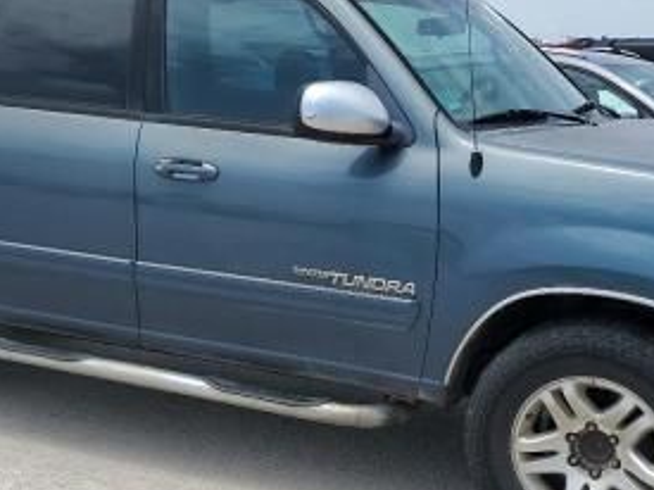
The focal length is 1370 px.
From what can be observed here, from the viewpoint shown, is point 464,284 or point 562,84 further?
point 562,84

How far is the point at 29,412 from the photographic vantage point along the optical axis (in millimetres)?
5979

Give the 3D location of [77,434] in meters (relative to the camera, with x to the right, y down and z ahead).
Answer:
(-1.04, 0.79, 5.66)

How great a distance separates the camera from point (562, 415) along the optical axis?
4253 millimetres

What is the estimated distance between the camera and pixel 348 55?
466 cm

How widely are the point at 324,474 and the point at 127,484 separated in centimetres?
75

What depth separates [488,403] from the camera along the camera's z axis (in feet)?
14.2

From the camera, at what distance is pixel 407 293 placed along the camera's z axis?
4.45 m

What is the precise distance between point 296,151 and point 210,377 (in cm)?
89

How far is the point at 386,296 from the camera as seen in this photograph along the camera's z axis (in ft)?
14.7

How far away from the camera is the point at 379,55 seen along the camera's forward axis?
4596 millimetres

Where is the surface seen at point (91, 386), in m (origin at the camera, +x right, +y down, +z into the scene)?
(-1.11, 0.66, 6.37)

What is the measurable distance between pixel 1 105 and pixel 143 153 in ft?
2.43

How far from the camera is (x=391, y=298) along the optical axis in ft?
14.7

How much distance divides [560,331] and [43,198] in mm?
2037

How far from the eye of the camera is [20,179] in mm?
5154

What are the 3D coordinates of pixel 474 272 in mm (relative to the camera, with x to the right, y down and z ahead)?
(467, 87, 4339)

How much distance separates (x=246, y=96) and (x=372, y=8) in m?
0.54

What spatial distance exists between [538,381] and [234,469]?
148 centimetres

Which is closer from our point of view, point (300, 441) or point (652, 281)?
point (652, 281)
